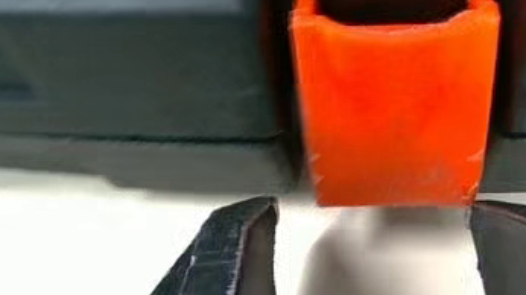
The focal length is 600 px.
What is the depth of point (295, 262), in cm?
12.3
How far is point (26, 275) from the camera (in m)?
0.124
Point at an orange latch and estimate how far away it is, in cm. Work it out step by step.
Pixel: (396, 98)
Edge pixels: (300, 101), (491, 93)
Apparent size = √((491 - 300)² + (101 - 93)²) = 191 px
True size ≈ 2.6 cm
Distance = focal length × true size / apparent size = 600 × 2.6 / 191 = 8.2 cm
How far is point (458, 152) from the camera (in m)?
0.089
